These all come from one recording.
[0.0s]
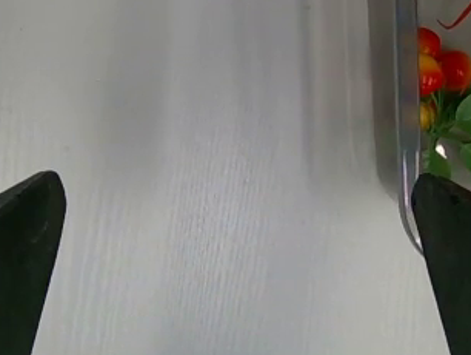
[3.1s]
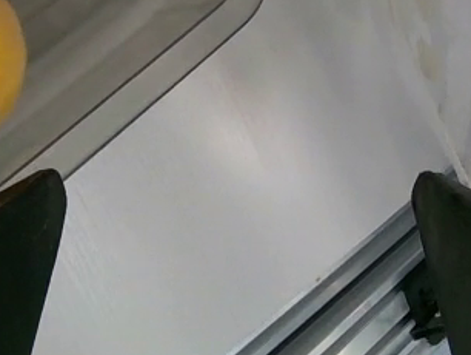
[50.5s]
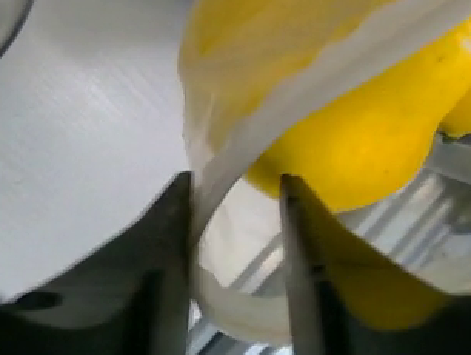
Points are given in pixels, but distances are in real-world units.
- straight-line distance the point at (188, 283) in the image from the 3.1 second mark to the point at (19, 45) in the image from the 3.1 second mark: 0.198 m.
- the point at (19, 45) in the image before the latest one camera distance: 0.273 m.
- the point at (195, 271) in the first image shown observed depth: 0.351 m.
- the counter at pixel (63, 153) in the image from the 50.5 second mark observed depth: 0.254 m.
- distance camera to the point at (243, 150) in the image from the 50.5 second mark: 0.111 m.
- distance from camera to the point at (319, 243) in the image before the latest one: 0.460 m.
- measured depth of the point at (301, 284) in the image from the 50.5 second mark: 0.102 m.
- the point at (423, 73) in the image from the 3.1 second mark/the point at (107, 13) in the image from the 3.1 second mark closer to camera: The point at (107, 13) in the image from the 3.1 second mark.
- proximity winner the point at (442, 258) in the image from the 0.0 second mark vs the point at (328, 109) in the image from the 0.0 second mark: The point at (442, 258) in the image from the 0.0 second mark.
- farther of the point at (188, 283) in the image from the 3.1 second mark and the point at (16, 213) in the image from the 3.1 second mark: The point at (188, 283) in the image from the 3.1 second mark.
